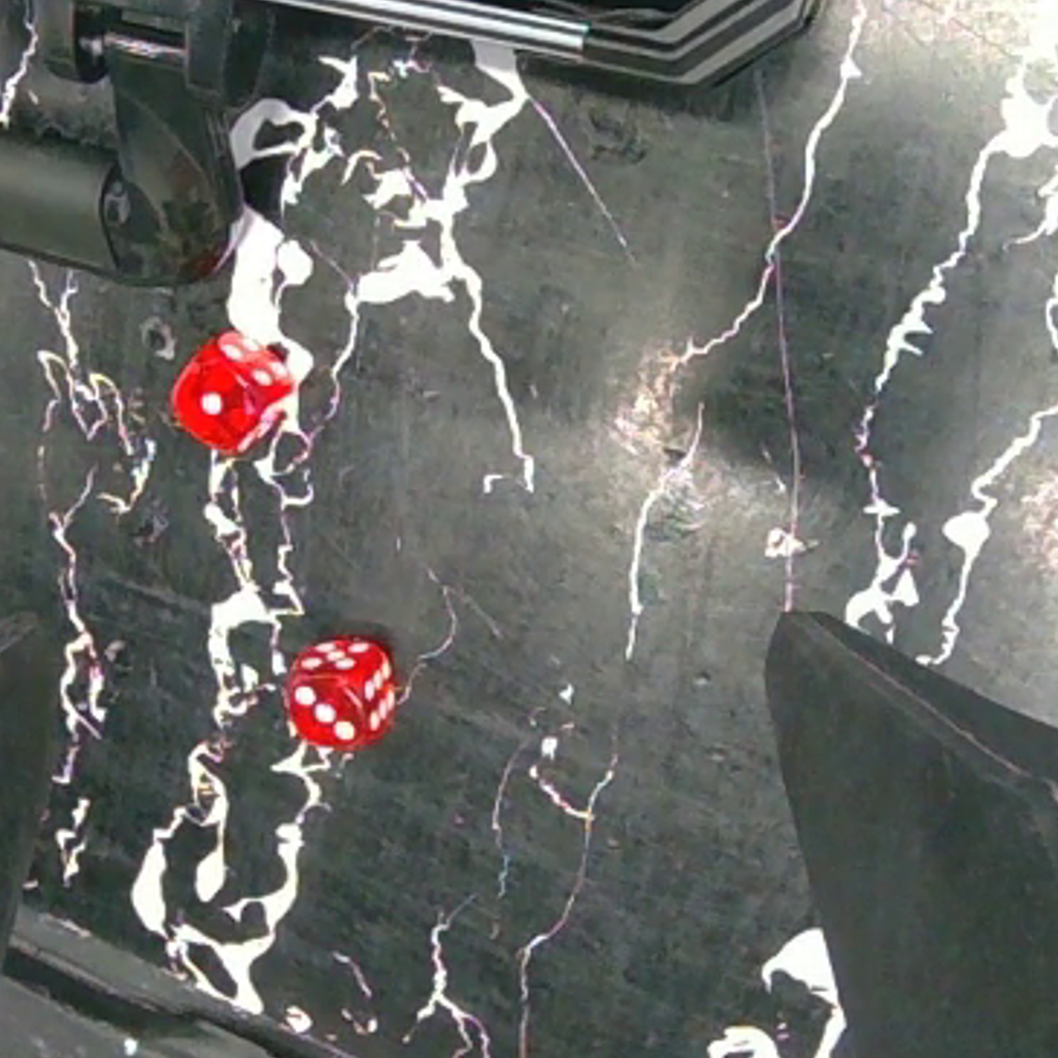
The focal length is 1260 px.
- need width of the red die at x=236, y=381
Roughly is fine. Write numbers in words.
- twenty-three millimetres
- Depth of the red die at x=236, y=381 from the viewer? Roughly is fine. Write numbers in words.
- two hundred forty-two millimetres
